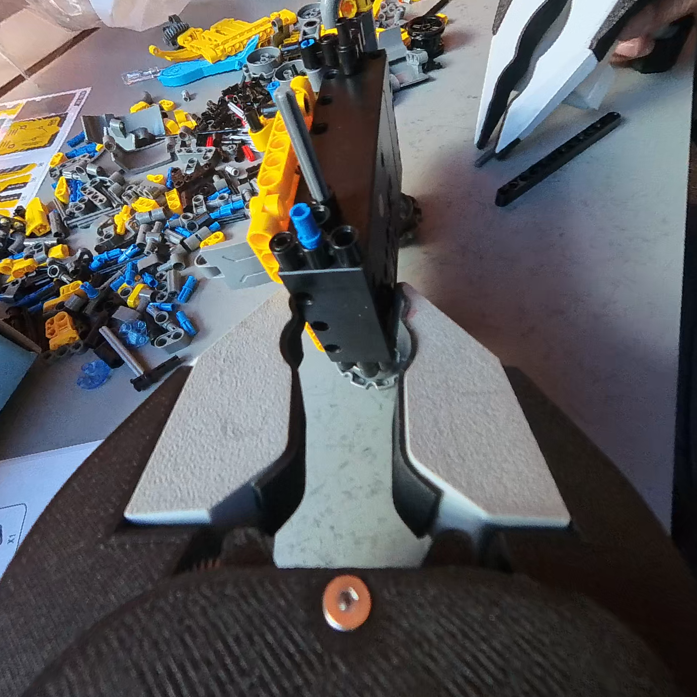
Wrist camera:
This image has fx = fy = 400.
<question>How much farther from the viewer is pixel (x=425, y=48) than pixel (x=301, y=524), in centimeters?</question>
<answer>14.3 cm</answer>
<question>How much farther from the viewer is pixel (x=599, y=443) than pixel (x=630, y=658), in centimeters?</question>
<answer>11.2 cm</answer>
<question>How much farther from the viewer is pixel (x=183, y=5) than pixel (x=525, y=511), in centimeters?</question>
<answer>34.4 cm</answer>
<question>Checking: how far is pixel (x=80, y=679) from my camera right now, in centimeters?</question>
<answer>4.7 cm</answer>
<question>What's the distance between pixel (x=301, y=524) and pixel (x=525, y=511), in centimeters?</question>
<answer>11.5 cm</answer>
<question>How far from pixel (x=80, y=679) is pixel (x=425, y=48), in centimeters?</question>
<answer>39.1 cm</answer>
<question>Checking: how far is pixel (x=183, y=5) from pixel (x=599, y=443), in centimeters?</question>
<answer>55.3 cm</answer>
